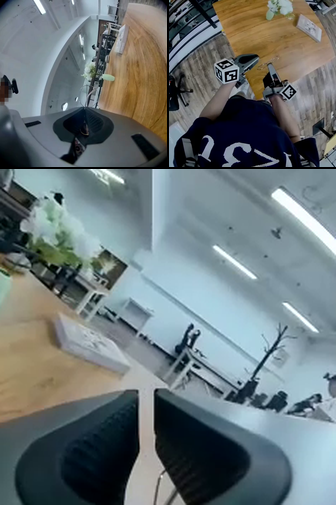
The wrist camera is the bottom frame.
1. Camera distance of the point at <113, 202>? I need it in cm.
511.5 cm.
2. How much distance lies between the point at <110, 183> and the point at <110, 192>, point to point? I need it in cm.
27.4 cm.
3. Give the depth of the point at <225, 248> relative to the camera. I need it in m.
5.559 m.
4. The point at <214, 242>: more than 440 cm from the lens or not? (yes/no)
Yes.
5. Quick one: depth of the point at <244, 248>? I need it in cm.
506.2 cm.
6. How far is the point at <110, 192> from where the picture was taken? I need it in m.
5.007 m.
